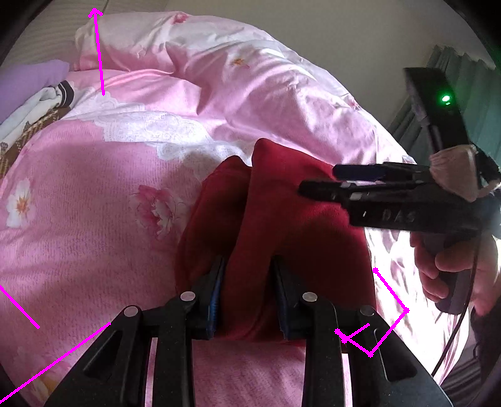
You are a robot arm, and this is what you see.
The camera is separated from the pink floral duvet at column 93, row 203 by 131 mm.
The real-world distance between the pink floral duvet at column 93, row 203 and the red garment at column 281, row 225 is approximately 159 mm.
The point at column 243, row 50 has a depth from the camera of 313 mm.
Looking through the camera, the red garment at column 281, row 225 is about 124 mm away.
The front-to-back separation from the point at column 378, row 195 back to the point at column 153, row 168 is 97 mm.
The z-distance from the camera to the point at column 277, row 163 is 173 mm.
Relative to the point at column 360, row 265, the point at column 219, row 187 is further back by 40 mm.
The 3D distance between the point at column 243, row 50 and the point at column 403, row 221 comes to 437 mm.
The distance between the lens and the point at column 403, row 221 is 84 mm.
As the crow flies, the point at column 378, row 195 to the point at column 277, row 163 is 99 mm.
